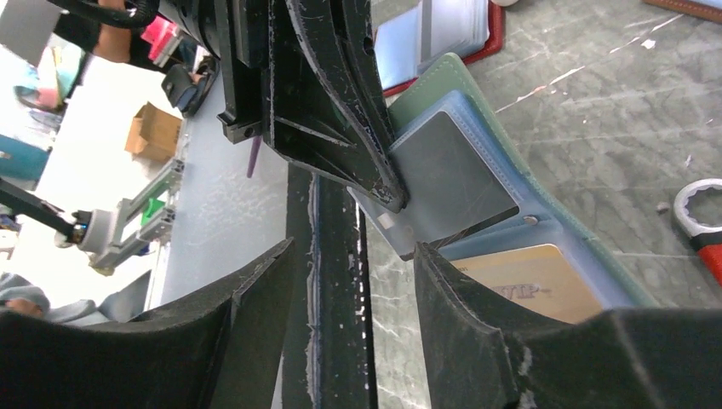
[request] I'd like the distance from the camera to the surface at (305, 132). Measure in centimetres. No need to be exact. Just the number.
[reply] 21
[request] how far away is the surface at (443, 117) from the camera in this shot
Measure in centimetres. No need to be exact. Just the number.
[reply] 15
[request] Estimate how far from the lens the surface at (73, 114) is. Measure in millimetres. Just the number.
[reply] 2413
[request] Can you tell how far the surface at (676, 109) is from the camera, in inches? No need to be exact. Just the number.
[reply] 9
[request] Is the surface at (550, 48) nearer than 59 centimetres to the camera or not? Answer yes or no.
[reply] Yes
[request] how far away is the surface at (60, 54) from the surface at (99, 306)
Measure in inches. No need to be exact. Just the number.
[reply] 94
